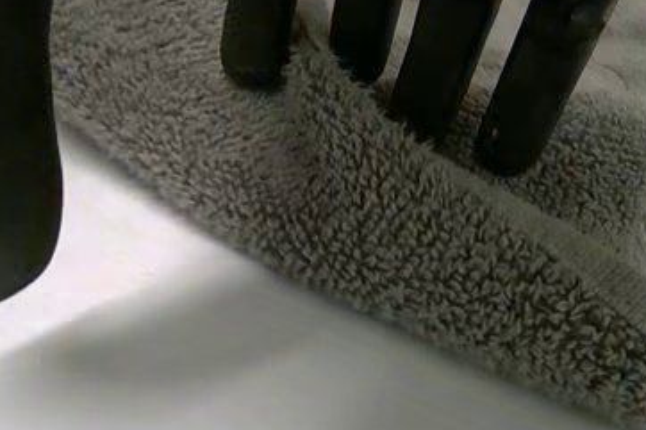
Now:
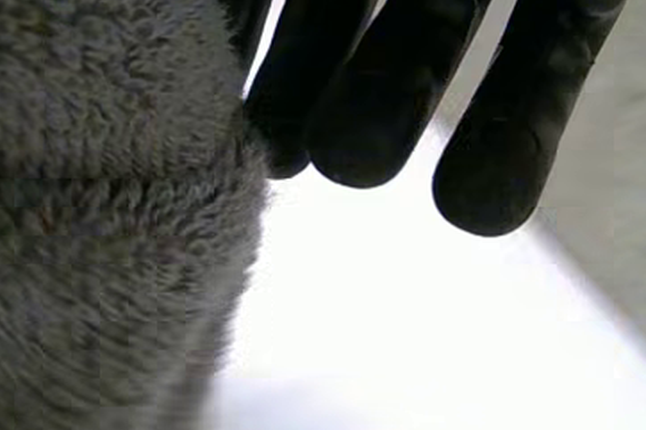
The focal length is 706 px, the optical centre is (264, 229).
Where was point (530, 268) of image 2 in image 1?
out of view
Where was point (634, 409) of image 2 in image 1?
out of view
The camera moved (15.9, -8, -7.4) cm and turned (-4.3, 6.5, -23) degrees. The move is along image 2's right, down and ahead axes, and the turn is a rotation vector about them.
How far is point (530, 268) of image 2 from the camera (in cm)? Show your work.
In image 1: out of view, so can't triangulate
Depth ≈ 62.1 cm
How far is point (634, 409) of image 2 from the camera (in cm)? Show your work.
In image 1: out of view, so can't triangulate
Depth ≈ 53.5 cm
